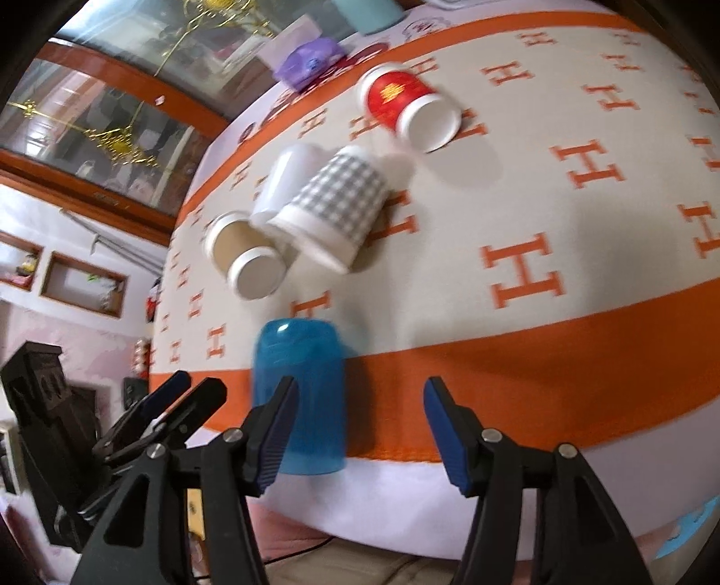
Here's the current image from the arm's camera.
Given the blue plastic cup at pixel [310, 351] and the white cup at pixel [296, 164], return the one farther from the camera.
white cup

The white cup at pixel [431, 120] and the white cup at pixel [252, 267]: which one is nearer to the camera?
white cup at pixel [431, 120]

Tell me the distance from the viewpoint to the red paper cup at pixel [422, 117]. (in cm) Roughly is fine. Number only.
17

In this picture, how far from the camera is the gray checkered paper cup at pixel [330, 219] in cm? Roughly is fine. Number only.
17

